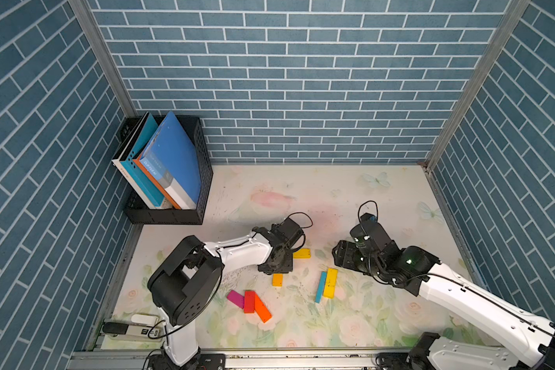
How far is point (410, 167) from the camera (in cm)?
124.4
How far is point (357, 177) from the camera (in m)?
1.21
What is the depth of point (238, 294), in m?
0.88
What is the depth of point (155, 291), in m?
0.50
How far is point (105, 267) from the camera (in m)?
0.93
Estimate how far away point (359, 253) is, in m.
0.69
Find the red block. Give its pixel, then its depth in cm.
(249, 303), 84.3 cm
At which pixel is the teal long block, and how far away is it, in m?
(322, 282), 0.882 m
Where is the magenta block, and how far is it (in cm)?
(233, 296), 87.2 cm
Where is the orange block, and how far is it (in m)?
(261, 310), 0.851 m
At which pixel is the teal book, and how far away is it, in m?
(124, 159), 0.814 m
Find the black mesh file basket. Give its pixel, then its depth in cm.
(136, 208), 105.3 cm
